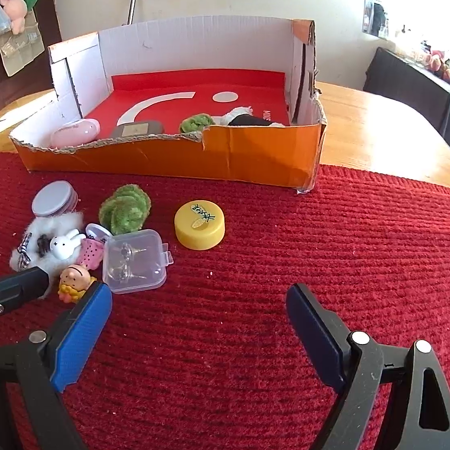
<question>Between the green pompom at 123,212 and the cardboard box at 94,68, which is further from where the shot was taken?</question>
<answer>The cardboard box.</answer>
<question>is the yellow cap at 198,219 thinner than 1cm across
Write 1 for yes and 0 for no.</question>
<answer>0</answer>
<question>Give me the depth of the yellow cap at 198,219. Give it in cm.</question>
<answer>Around 14.3cm.</answer>
